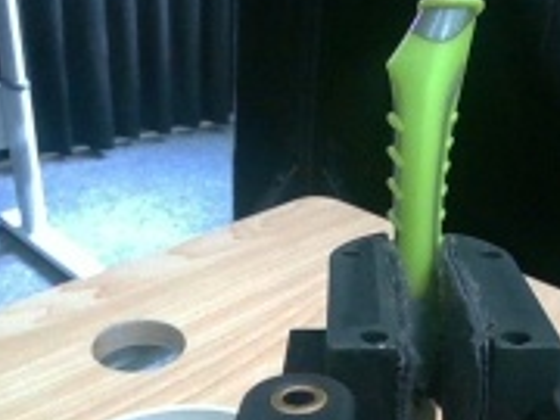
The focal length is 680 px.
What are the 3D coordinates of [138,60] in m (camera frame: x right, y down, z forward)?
(-0.444, -0.472, 2.277)

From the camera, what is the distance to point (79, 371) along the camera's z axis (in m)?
0.352

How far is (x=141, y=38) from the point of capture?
227.8cm

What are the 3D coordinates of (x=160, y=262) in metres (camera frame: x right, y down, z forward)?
(-0.078, 0.036, 0.460)

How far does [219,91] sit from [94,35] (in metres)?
0.550

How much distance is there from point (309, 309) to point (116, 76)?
6.477ft

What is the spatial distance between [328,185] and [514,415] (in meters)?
1.188

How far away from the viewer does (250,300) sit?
0.425m

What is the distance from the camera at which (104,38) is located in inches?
84.15

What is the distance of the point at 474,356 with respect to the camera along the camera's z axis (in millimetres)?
77

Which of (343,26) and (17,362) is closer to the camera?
(17,362)

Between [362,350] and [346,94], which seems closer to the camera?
[362,350]

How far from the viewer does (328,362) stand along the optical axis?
0.257ft

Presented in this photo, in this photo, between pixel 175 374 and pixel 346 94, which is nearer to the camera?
pixel 175 374

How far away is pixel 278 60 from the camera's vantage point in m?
1.259

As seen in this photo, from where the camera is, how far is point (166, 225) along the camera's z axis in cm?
176.9

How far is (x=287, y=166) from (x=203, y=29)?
126.0 cm

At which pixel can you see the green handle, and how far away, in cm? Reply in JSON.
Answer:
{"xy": [424, 150], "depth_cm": 10.0}
